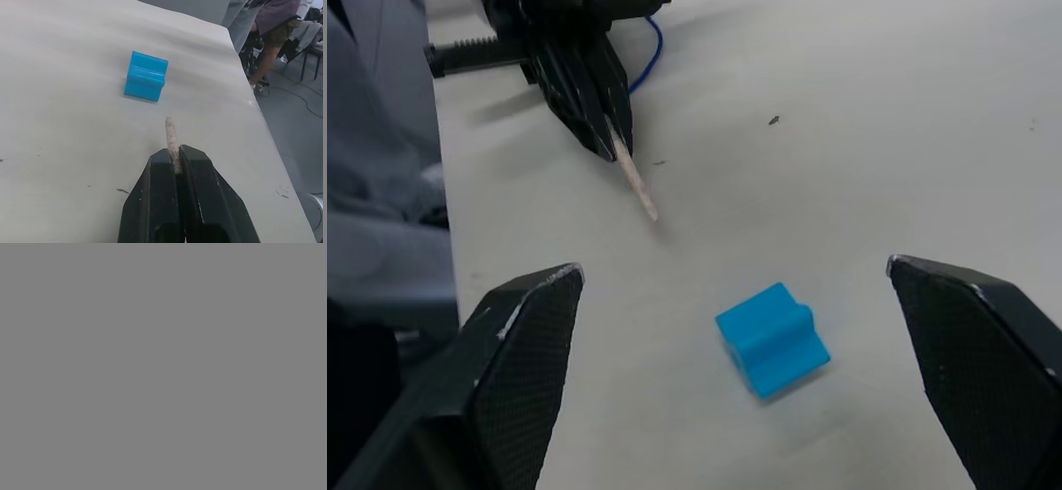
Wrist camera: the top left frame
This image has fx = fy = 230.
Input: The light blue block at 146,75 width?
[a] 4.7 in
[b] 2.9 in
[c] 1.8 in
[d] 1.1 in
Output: d
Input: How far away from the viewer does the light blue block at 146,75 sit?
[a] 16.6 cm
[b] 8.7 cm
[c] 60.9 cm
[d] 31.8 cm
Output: a
